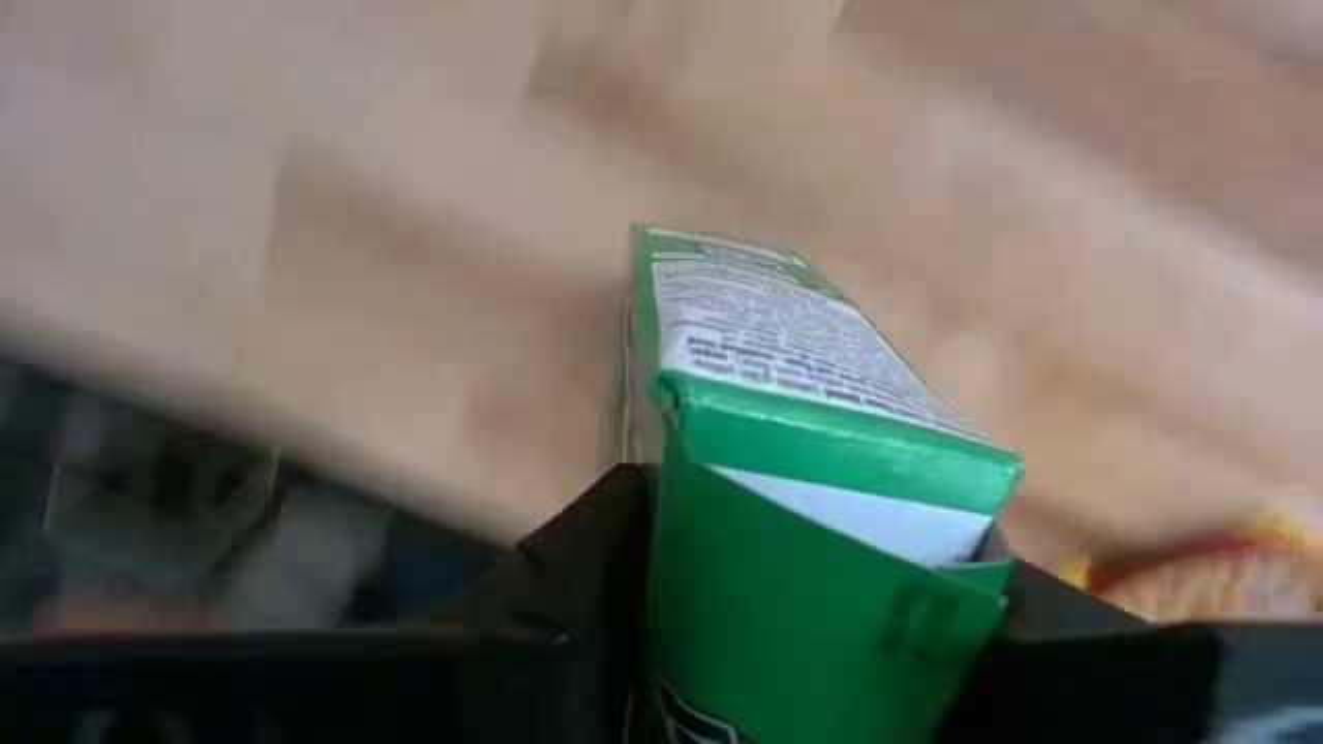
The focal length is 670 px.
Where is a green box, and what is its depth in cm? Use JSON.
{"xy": [834, 488], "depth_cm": 6.8}
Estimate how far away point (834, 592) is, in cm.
6.2
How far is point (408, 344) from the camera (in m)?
0.206
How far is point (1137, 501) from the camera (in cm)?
21.3
